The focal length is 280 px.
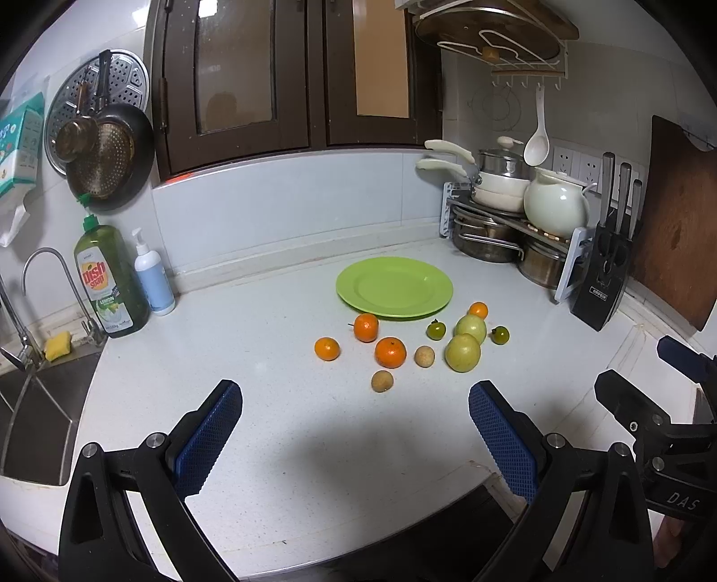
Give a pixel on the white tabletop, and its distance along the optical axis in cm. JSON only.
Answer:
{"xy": [269, 448], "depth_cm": 26.6}

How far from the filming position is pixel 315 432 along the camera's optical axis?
28.7 cm

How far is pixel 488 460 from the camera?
24.0 cm

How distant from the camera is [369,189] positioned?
640 millimetres

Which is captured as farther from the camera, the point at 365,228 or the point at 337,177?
the point at 365,228

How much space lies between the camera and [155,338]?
0.421 m

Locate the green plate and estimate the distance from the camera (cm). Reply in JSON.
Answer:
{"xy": [395, 287], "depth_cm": 53.8}

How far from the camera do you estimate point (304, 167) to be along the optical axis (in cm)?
55.2

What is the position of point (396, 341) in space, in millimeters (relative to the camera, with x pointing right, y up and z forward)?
(54, -51, 364)

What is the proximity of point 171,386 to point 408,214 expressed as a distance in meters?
0.684

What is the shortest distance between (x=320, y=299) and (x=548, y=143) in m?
0.636

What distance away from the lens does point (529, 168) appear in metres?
0.532

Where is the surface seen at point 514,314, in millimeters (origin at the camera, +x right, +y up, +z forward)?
(299, -22, 459)

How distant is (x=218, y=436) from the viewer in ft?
0.269

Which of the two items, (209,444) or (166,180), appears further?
(166,180)

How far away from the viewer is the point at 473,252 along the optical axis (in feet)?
2.154

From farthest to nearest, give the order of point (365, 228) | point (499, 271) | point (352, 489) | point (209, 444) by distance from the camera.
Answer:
point (365, 228) → point (499, 271) → point (352, 489) → point (209, 444)

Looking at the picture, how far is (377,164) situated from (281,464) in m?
0.641

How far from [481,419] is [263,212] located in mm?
591
